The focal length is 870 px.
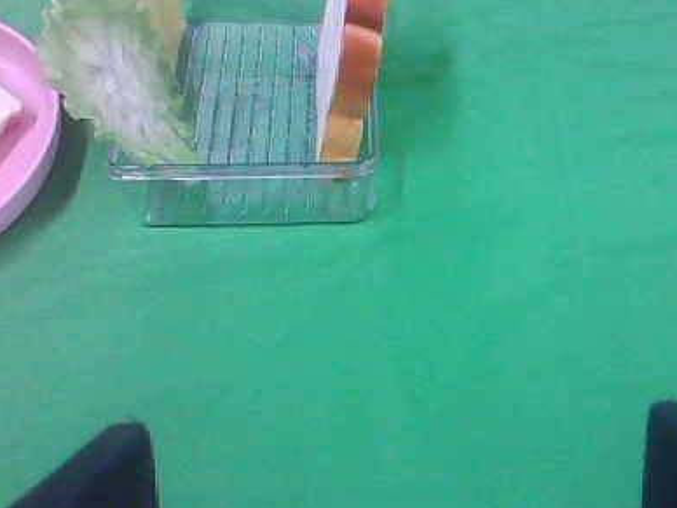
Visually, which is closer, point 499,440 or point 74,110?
point 499,440

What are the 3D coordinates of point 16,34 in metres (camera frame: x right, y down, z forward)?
(-0.182, -0.125, 0.509)

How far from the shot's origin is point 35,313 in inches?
16.72

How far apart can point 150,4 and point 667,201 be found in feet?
0.999

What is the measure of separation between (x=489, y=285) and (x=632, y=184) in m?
0.109

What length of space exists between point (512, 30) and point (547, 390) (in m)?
0.263

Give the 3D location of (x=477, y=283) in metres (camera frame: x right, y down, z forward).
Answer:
(0.069, 0.015, 0.429)

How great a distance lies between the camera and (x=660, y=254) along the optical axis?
438 millimetres

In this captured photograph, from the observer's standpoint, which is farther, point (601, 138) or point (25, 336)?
point (601, 138)

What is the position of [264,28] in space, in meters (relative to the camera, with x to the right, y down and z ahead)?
(-0.047, -0.144, 0.560)

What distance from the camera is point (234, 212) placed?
17.90 inches

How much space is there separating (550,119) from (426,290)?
0.479 feet

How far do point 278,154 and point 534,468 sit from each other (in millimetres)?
223

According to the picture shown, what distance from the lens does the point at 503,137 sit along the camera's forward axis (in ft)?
1.617

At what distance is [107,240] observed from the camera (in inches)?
17.80

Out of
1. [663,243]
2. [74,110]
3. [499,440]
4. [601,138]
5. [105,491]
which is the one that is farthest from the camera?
[601,138]

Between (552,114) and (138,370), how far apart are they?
0.273 meters

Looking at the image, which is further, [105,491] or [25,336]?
[25,336]

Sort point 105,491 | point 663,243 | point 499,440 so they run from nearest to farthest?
point 105,491 < point 499,440 < point 663,243

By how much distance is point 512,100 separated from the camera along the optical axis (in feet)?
1.682

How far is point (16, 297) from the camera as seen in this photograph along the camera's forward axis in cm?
43.1

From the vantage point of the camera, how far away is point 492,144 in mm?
490

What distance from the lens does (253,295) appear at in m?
0.427
